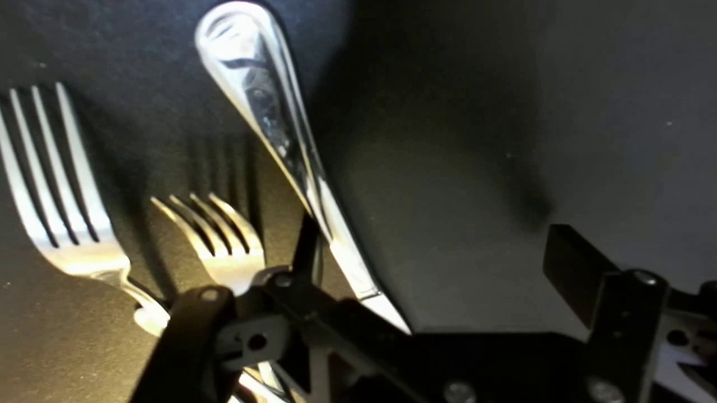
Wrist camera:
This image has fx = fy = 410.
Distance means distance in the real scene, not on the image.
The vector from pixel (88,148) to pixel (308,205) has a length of 71 mm.
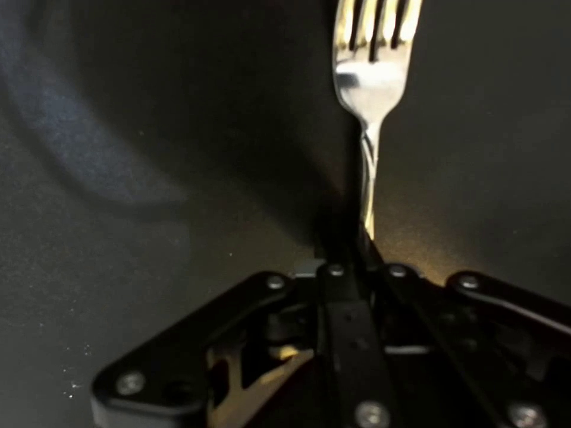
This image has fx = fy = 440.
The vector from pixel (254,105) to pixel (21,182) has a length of 88 mm.
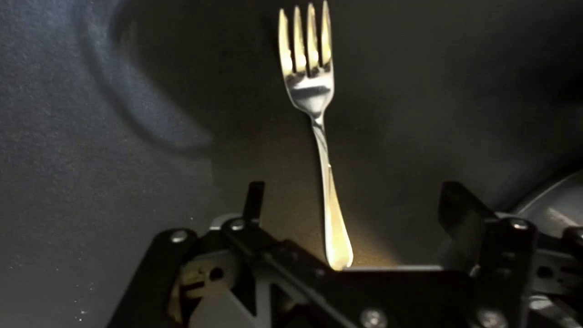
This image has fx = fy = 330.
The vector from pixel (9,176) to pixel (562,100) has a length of 320 mm.
